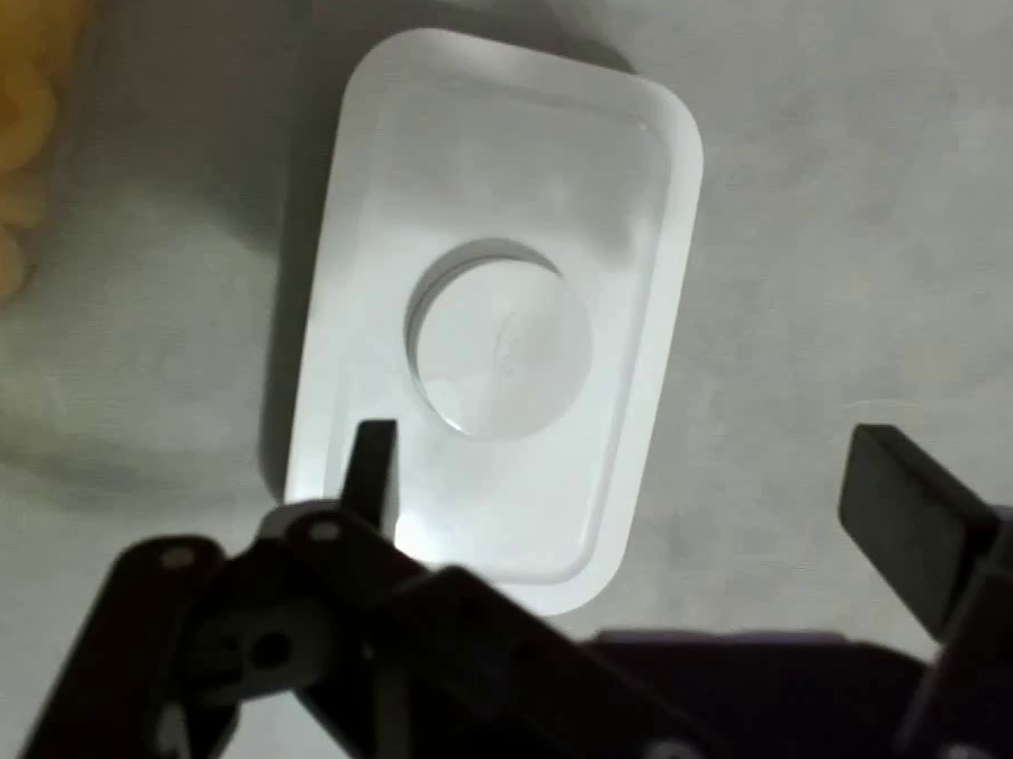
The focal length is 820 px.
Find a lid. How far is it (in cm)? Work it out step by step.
Pixel: (496, 512)
Edges: (308, 282), (667, 359)
Apparent size = √((667 - 308)² + (359 - 282)²) = 367 px
Actual size ≈ 10.8 cm
Distance from the camera = focal length · actual size / apparent size = 820 · 10.8 / 367 = 24.1 cm
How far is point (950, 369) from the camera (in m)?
0.310
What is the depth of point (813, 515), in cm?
30.7
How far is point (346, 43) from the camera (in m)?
0.238
